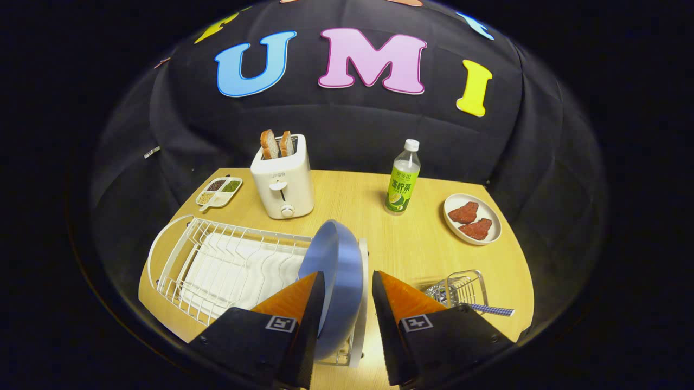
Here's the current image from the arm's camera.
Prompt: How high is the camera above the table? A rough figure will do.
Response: 32 cm

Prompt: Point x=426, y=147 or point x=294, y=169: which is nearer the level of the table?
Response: point x=426, y=147

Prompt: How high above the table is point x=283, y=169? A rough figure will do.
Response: 15 cm

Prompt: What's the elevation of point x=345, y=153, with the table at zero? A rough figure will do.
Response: 5 cm

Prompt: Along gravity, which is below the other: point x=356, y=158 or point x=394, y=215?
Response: point x=394, y=215

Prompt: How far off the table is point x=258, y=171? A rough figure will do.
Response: 15 cm

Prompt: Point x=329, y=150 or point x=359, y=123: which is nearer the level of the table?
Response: point x=329, y=150

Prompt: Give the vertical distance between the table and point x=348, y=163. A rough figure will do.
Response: 0 cm

